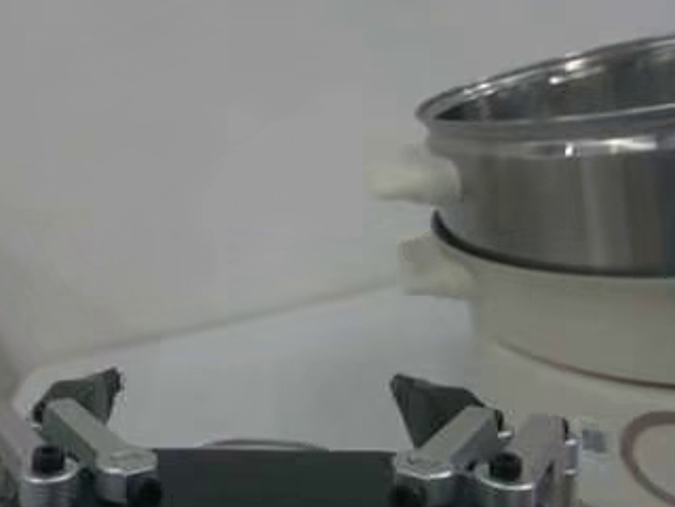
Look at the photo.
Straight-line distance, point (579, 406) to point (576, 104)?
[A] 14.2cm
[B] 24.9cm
B
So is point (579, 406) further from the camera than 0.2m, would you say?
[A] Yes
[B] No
A
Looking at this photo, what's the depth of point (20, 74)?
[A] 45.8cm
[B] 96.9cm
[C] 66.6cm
C
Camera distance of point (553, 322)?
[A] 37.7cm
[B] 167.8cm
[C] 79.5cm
A
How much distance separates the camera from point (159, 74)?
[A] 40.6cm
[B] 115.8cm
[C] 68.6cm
C
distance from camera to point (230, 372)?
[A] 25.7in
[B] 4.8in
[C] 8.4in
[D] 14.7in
A
